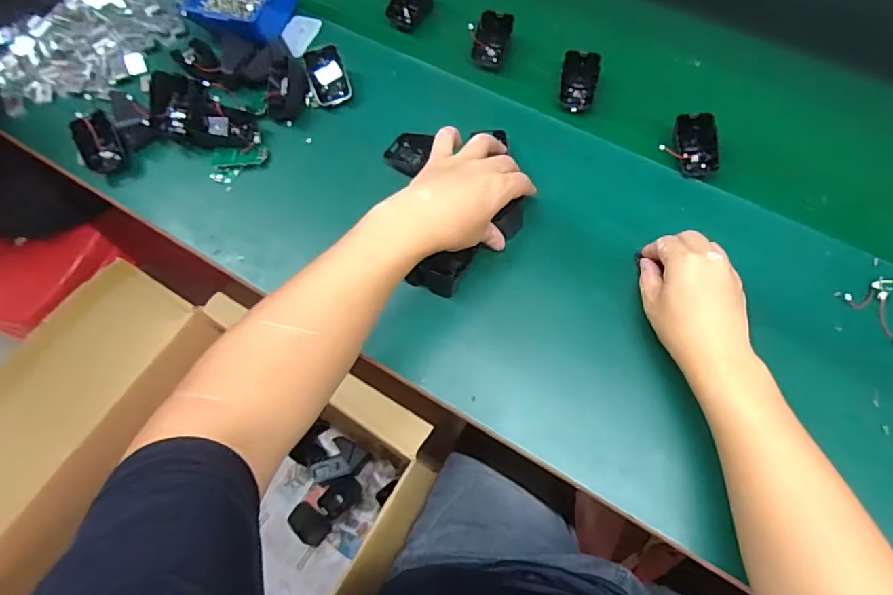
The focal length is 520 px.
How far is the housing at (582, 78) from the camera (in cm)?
61.3
